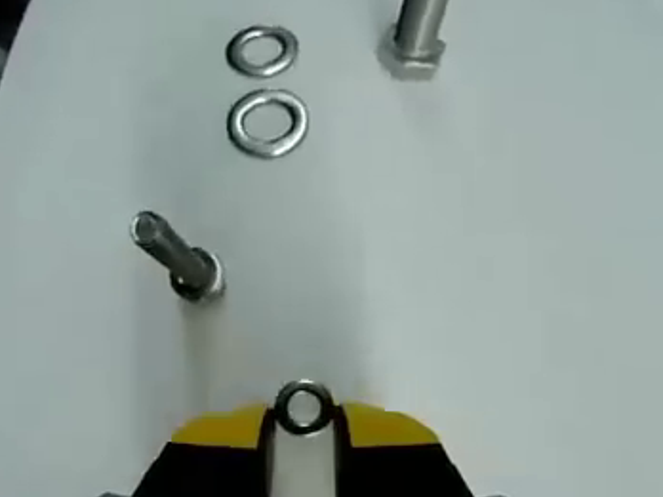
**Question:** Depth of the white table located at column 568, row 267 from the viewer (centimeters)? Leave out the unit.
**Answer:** 15.9

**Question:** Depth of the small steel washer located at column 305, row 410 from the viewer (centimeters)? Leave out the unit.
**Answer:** 13.7

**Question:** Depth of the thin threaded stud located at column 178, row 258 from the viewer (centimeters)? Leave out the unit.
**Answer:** 10.4

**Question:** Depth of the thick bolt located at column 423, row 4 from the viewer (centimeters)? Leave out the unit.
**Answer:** 14.2

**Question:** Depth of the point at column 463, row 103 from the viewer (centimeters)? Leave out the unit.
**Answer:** 17.9

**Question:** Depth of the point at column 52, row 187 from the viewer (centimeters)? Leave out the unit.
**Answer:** 15.5

